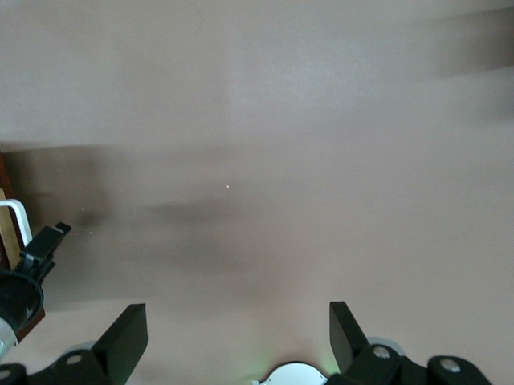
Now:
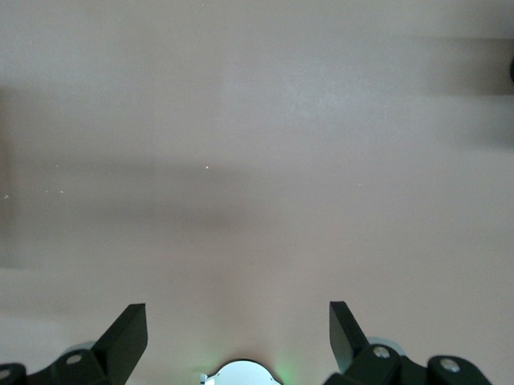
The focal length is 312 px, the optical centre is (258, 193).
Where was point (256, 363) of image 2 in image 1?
[305, 364]
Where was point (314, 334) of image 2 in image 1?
hidden
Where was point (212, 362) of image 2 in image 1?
[262, 368]
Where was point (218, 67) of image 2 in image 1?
[223, 87]
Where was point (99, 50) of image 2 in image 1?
[102, 90]
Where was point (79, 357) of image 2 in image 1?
on the gripper
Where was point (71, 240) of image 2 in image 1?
[109, 275]
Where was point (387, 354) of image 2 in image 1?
on the gripper
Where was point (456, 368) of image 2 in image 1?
on the gripper
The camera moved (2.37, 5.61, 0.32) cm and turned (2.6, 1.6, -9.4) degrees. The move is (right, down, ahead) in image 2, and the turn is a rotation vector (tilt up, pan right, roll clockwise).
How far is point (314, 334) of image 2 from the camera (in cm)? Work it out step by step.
In image 1: hidden, so can't triangulate
Depth ≈ 71.6 cm
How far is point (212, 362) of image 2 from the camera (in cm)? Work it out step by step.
In image 1: (262, 368)
Lens distortion: small
Without the rotation = (262, 368) rotated by (-2.6, -1.6, 9.4) degrees = (223, 385)
Disparity in y = 385 − 362 = 23 px
Pixels from centre = 385 − 193 = 192 px
Depth = (focal length × move down − pixels from centre × move ahead) ÷ disparity = (312 × 5.61 − 192 × 0.32) ÷ 23 = (1750.32 − 61.44) ÷ 23 = 1688.88 ÷ 23 = 73.4 cm
